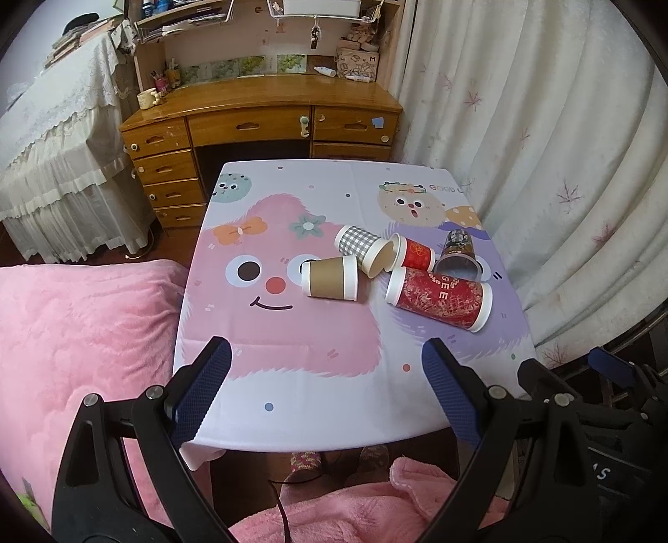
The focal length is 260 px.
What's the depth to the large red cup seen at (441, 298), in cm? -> 52.6 centimeters
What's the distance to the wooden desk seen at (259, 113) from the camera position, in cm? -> 115.2 centimeters
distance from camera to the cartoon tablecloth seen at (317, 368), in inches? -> 19.7 inches
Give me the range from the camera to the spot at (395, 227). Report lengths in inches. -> 30.0 inches
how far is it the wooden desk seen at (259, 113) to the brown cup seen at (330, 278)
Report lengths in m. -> 1.113 meters
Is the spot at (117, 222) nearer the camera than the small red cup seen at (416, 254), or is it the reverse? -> the small red cup seen at (416, 254)
